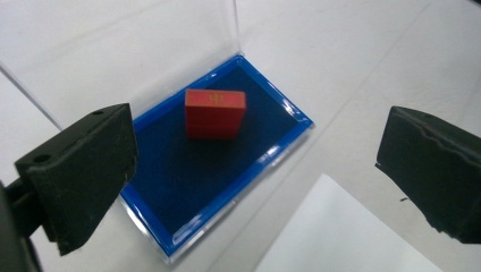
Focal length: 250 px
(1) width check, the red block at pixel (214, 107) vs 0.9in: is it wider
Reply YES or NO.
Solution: YES
